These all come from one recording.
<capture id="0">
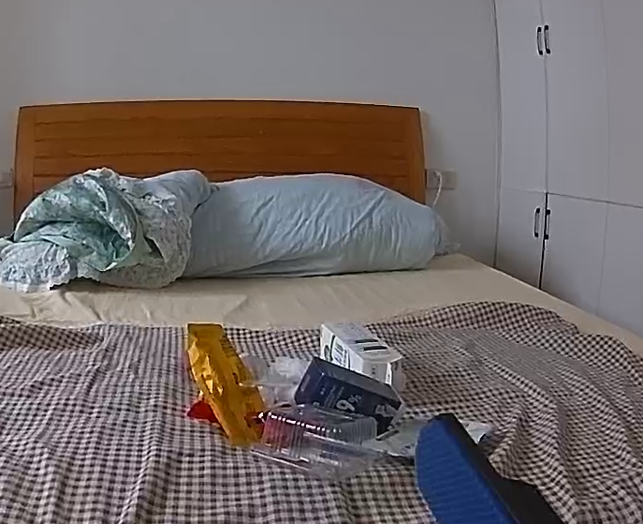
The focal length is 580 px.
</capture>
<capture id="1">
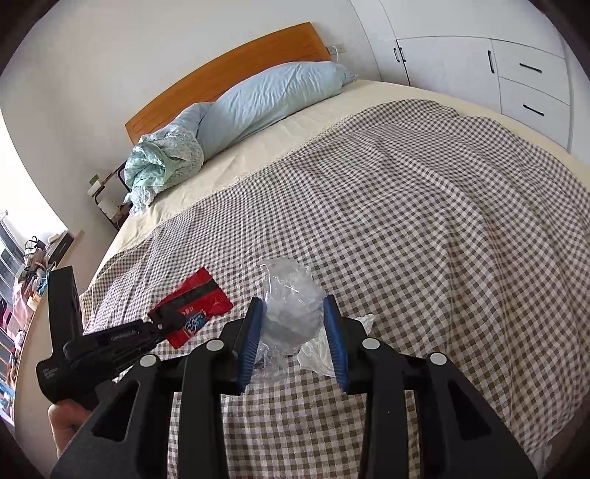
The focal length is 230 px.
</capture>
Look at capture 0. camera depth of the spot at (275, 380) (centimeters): 87.7
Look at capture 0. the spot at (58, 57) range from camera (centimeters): 219.6
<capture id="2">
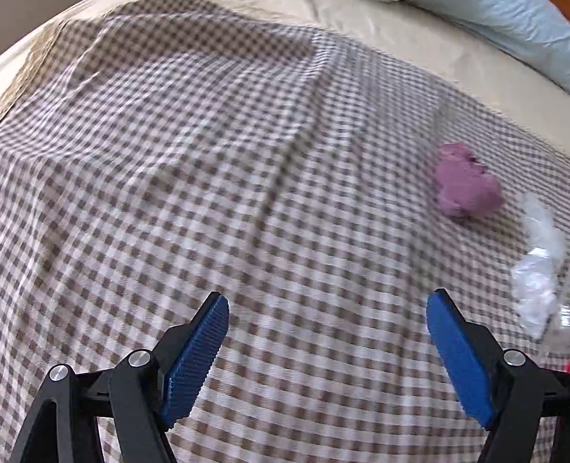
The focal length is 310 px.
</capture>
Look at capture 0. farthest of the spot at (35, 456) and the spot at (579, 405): spot at (579, 405)
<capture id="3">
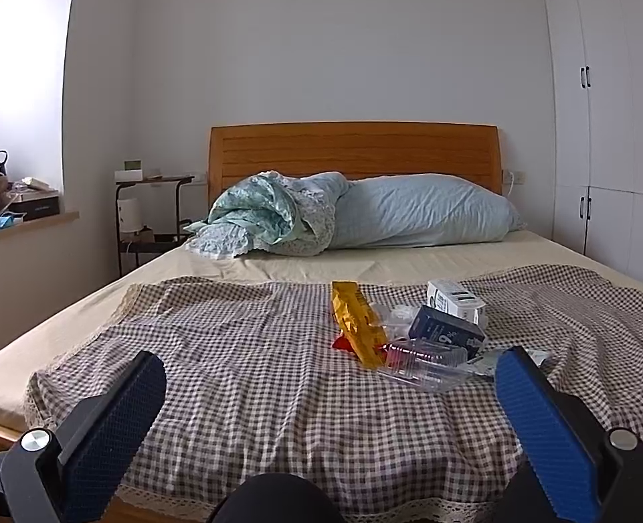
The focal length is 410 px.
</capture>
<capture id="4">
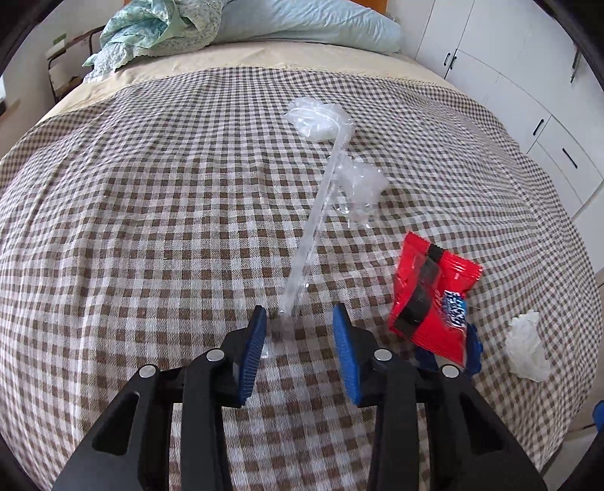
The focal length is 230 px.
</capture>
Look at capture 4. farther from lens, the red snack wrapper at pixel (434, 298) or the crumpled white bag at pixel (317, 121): crumpled white bag
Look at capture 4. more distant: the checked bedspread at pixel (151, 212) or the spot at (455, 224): spot at (455, 224)
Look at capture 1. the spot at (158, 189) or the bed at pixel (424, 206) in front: bed at pixel (424, 206)
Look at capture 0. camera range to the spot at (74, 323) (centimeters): 116.7
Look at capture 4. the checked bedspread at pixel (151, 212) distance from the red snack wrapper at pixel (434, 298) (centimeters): 20.1
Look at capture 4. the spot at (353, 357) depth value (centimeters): 7.7
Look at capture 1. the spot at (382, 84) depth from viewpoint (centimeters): 87.8
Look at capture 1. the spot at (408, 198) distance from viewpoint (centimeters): 32.4
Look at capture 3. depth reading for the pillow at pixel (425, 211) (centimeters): 171.2
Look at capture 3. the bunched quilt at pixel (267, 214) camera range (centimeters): 157.1
